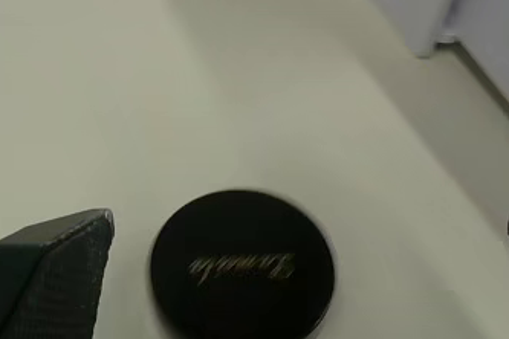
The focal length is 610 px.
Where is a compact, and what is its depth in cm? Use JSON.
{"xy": [243, 275], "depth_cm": 16.3}
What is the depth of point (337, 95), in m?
0.243
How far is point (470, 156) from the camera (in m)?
0.225
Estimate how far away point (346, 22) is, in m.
0.270
